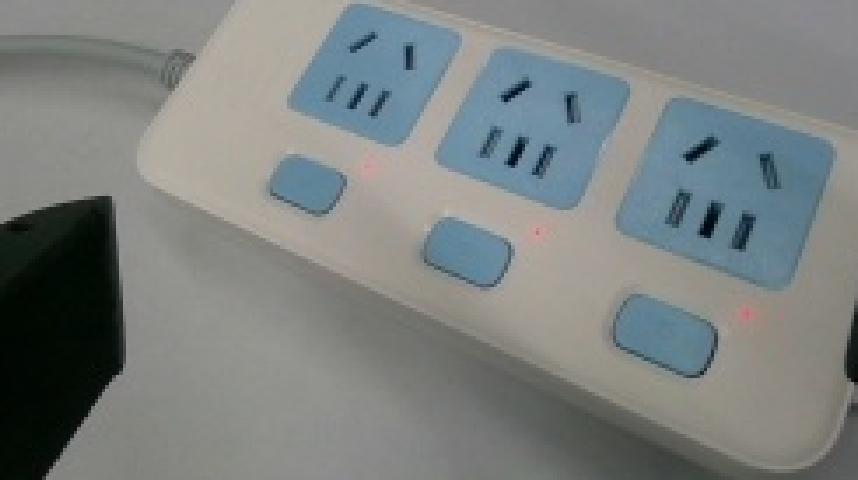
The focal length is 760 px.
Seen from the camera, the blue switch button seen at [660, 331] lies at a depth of 14.3 centimeters.
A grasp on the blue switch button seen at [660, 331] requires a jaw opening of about 1.1 centimeters.
